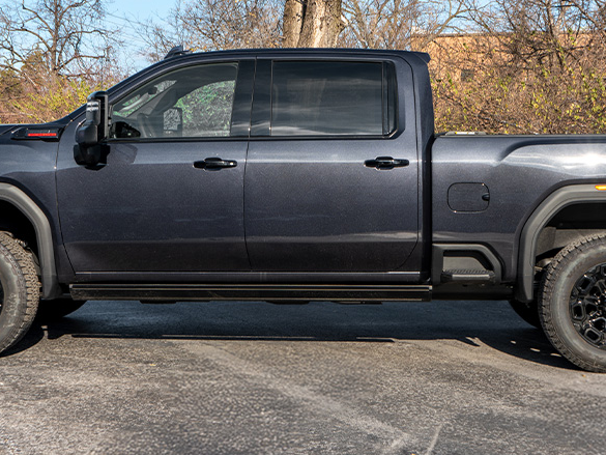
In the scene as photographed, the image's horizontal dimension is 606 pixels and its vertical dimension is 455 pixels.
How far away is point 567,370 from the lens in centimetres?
570

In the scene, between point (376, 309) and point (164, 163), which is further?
point (376, 309)

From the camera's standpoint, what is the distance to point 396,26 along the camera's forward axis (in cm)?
3097

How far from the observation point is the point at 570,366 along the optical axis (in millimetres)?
5809

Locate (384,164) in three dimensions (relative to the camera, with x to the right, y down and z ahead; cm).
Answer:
(53, -41, 549)

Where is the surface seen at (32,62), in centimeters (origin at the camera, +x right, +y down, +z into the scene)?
(-1220, -744, 3796)

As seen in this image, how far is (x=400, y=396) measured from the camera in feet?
16.5

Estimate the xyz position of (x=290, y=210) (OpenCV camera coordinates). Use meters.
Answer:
(-0.08, -0.11, 5.56)

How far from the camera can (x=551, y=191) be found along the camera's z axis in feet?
17.8

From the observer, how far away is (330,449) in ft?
13.6

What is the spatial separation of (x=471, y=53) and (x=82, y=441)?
13.4 metres

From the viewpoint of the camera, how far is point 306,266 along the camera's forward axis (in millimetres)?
5640

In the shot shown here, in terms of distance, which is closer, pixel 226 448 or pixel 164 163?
pixel 226 448

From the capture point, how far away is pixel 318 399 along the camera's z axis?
4957 millimetres

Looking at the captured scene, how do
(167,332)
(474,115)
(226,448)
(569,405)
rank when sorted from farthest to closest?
(474,115) → (167,332) → (569,405) → (226,448)

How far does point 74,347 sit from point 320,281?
194cm

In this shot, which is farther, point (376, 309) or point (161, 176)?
point (376, 309)

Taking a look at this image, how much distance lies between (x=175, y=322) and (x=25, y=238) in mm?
1598

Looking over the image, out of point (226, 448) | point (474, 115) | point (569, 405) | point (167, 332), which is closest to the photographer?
point (226, 448)

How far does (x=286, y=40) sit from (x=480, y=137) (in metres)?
10.8

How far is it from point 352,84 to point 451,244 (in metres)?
1.27

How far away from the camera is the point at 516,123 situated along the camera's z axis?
1027 centimetres

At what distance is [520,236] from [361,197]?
1.06 meters
